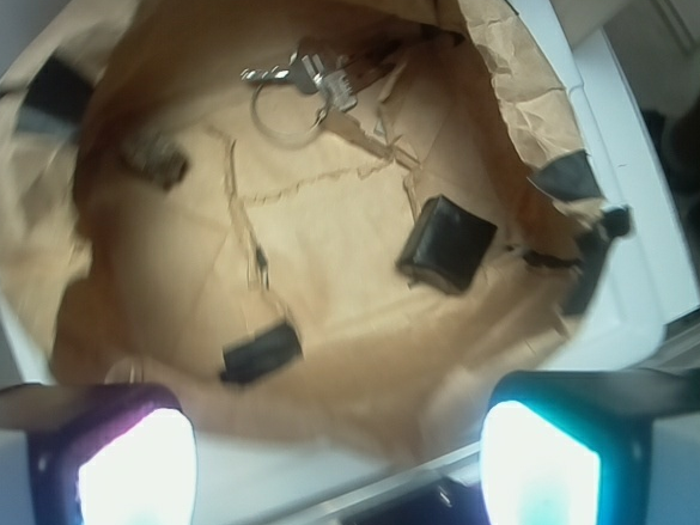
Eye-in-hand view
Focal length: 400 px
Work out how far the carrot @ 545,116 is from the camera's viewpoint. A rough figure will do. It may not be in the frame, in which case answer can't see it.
can't see it

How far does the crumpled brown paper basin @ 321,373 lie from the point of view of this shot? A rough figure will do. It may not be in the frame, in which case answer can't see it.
About 24 centimeters

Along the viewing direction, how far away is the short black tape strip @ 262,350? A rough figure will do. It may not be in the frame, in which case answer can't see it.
About 25 centimeters

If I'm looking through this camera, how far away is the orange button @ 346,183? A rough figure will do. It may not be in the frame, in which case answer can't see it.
can't see it

